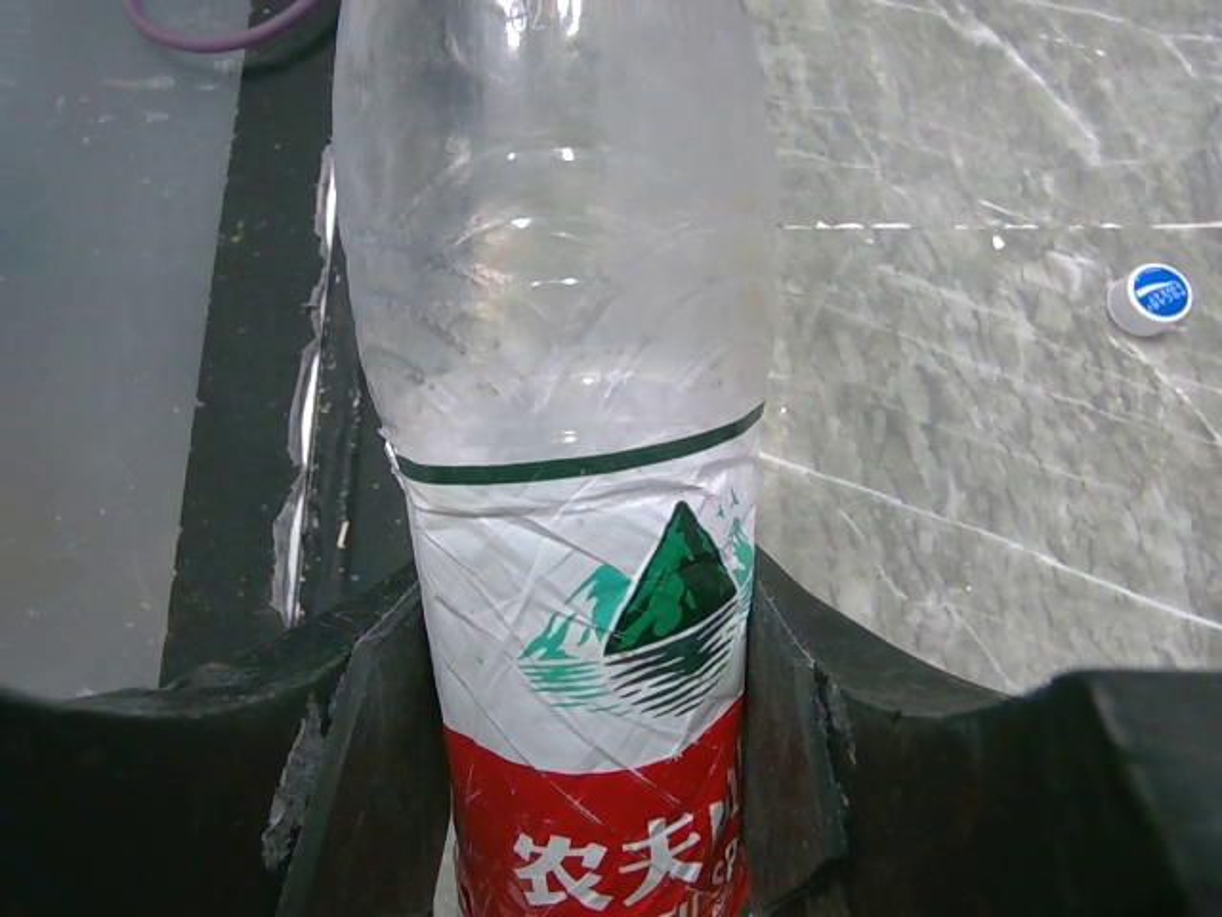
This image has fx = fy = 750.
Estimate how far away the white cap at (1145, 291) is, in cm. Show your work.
Physical span ≈ 3.1 cm
Edges: (1132, 270), (1168, 329)
Span in the image = √((1168 - 1132)² + (329 - 270)²) = 69 px
Distance from the camera = focal length × physical span / span in the image = 750 × 3.1 / 69 = 33.7 cm
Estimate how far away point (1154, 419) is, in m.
0.335
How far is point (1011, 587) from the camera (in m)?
0.317
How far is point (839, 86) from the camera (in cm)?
37.9
